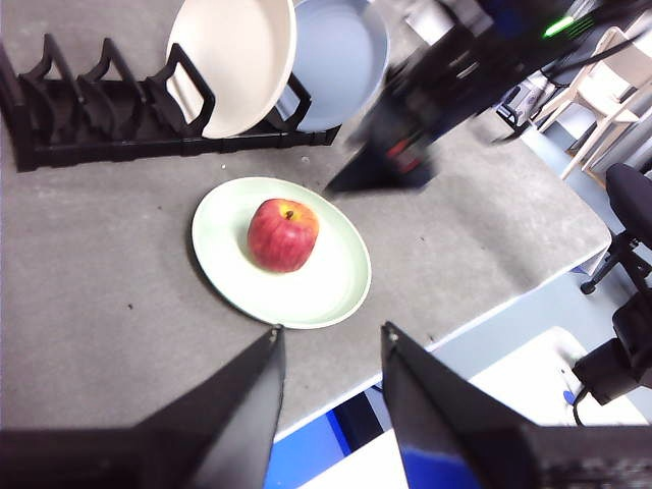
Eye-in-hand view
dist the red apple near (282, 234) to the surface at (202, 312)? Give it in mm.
About 103 mm
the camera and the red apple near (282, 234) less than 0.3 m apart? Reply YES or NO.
NO
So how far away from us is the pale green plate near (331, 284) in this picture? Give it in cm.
About 50.7 cm
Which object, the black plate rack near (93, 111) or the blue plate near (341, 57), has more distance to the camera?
The blue plate
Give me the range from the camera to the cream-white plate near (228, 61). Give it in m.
About 0.553 m
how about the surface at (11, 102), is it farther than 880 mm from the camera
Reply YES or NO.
NO
